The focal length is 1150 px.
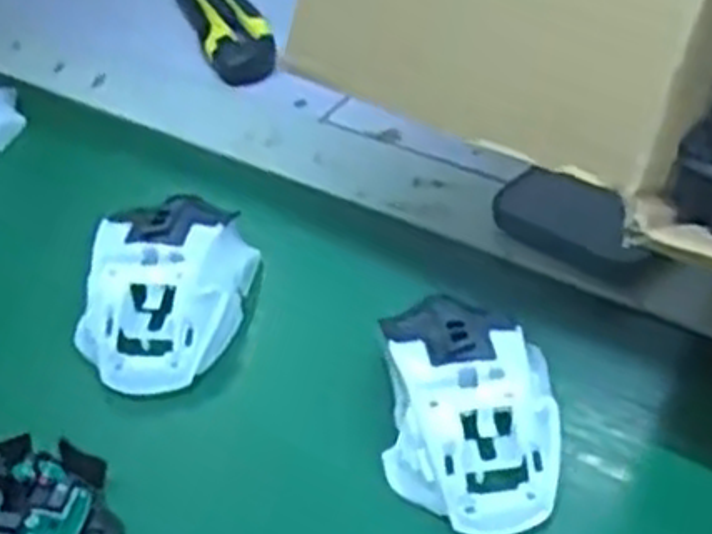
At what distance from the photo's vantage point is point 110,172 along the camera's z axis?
58.5 cm

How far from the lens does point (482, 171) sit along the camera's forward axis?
587 mm

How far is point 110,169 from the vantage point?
1.921ft

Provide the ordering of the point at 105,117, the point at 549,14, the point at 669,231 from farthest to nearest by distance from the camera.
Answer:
the point at 549,14, the point at 105,117, the point at 669,231

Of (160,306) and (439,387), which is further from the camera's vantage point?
(160,306)

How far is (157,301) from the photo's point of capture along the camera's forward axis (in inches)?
19.29

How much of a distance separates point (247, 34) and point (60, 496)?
326 mm

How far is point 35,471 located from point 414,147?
269 mm

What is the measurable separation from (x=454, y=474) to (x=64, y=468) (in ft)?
0.49

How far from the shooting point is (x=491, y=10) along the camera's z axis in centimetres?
80.6

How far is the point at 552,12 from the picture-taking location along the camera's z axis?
2.763 feet

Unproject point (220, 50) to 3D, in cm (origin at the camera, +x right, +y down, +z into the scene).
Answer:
(-7.6, -12.1, 66.0)

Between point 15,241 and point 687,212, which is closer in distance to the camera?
point 687,212

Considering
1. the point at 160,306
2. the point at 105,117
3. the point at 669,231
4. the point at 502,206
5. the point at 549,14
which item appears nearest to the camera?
the point at 669,231

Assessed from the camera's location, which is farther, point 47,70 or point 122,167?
point 47,70

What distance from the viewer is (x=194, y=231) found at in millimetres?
506

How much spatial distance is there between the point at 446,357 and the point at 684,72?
5.44 inches

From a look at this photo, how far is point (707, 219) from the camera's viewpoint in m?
0.38

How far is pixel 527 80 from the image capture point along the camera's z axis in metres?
0.84

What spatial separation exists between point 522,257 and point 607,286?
41 millimetres

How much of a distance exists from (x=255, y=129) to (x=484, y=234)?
0.483 feet

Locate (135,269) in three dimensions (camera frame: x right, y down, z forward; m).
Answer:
(-0.094, 0.001, 0.494)

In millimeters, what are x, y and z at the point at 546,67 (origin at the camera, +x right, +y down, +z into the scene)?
(139, -146, 854)
